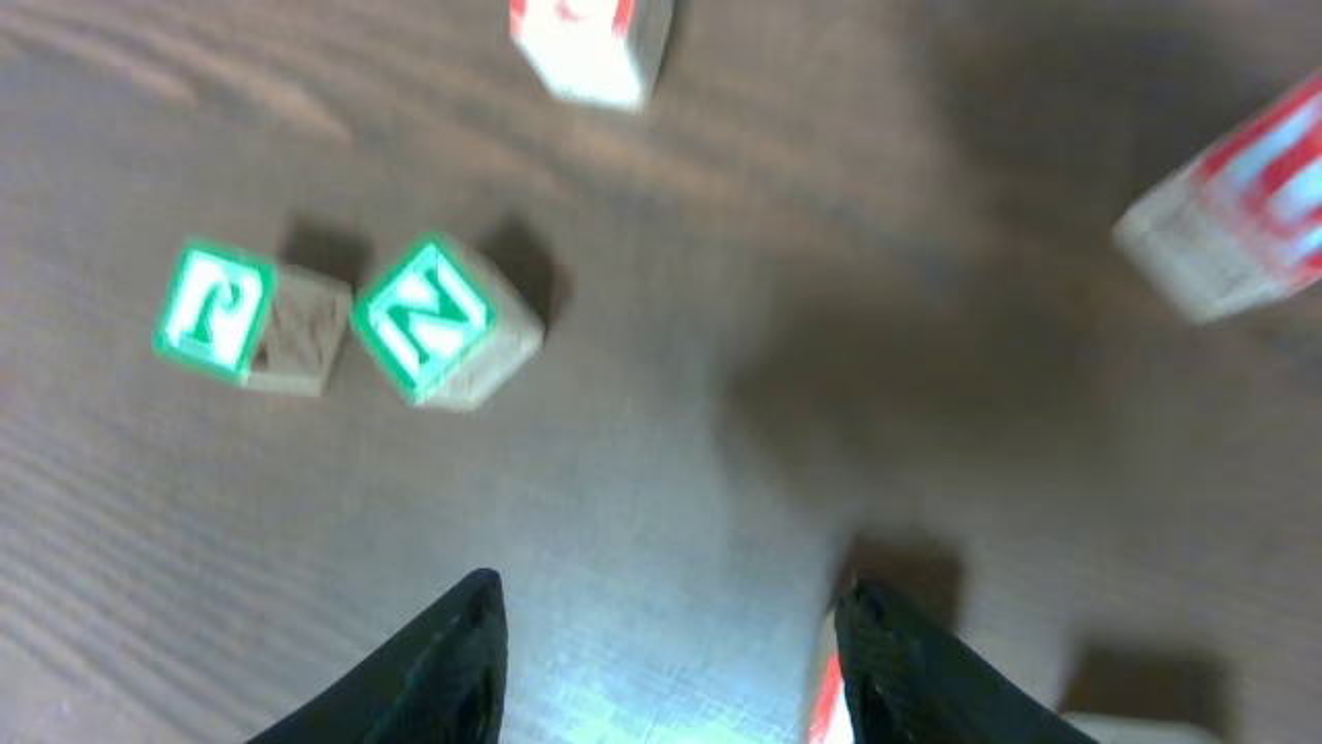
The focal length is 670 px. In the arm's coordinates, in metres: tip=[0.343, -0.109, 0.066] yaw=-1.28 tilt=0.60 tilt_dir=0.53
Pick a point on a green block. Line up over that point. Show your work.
Green block: at (424, 313)
Where the gripper would land: (708, 546)
Offset right in the picture ≈ -0.063 m
Offset up in the picture ≈ 0.053 m
Picture right, in the arm's axes = (cos(yaw), sin(yaw)) = (cos(-1.28), sin(-1.28)) = (0.287, -0.958)
Picture up, in the arm's axes = (-sin(yaw), cos(yaw)) = (0.958, 0.287)
Move = offset right × picture right + offset up × picture up = -0.063 × (0.287, -0.958) + 0.053 × (0.958, 0.287) = (0.033, 0.076) m
New position = tip + move = (0.343, -0.109) + (0.033, 0.076) = (0.376, -0.033) m
Distance to move = √(0.033² + 0.076²) = 0.083 m
Lined up already (within 0.02 m)? 0.083 ≥ 0.02, so no
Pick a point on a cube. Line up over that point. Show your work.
Cube: at (255, 319)
Where the gripper would land: (708, 546)
Offset right in the picture ≈ -0.109 m
Offset up in the picture ≈ 0.054 m
Picture right, in the arm's axes = (cos(yaw), sin(yaw)) = (cos(-1.28), sin(-1.28)) = (0.287, -0.958)
Picture up, in the arm's axes = (-sin(yaw), cos(yaw)) = (0.958, 0.287)
Move = offset right × picture right + offset up × picture up = -0.109 × (0.287, -0.958) + 0.054 × (0.958, 0.287) = (0.020, 0.120) m
New position = tip + move = (0.343, -0.109) + (0.020, 0.120) = (0.363, 0.011) m
Distance to move = √(0.020² + 0.120²) = 0.122 m
Lined up already (within 0.02 m)? 0.122 ≥ 0.02, so no
